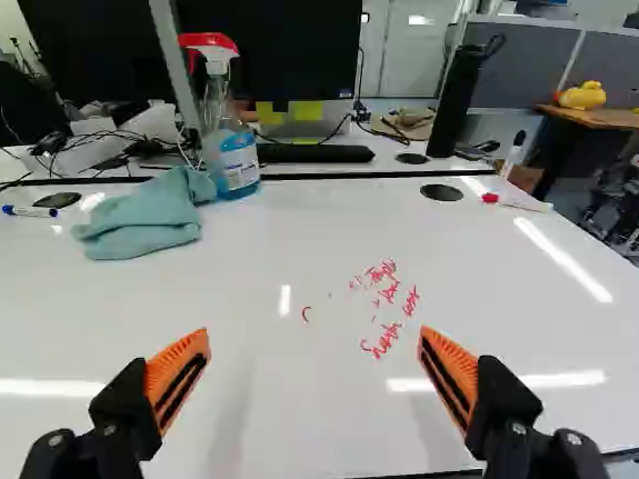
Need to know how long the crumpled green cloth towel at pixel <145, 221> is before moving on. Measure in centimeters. A ruler laid along the crumpled green cloth towel at pixel <145, 221> would read about 23.8 cm.
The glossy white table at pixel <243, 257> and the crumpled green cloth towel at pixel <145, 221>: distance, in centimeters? The glossy white table at pixel <243, 257> and the crumpled green cloth towel at pixel <145, 221> sit about 17.6 cm from each other.
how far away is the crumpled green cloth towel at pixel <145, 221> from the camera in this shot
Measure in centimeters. From the lens, the crumpled green cloth towel at pixel <145, 221> is about 42.2 cm away.
